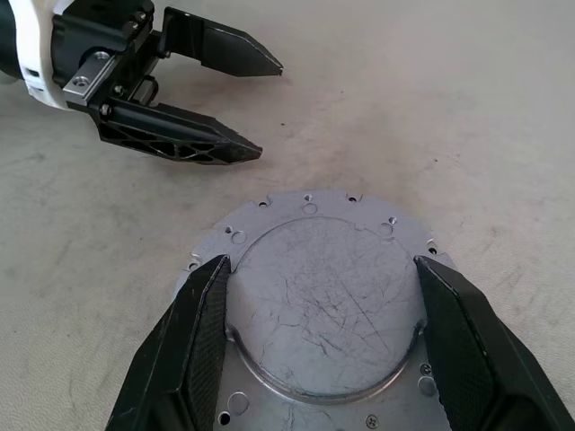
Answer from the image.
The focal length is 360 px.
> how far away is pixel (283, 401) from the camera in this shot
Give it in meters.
0.086 m.
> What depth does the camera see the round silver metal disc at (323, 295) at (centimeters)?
10.0 cm.
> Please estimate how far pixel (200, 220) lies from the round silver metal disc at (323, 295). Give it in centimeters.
8.4 cm.
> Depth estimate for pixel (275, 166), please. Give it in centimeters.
18.6 cm.
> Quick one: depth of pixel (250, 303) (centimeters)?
10.1 cm.
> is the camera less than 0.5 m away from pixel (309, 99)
Yes.
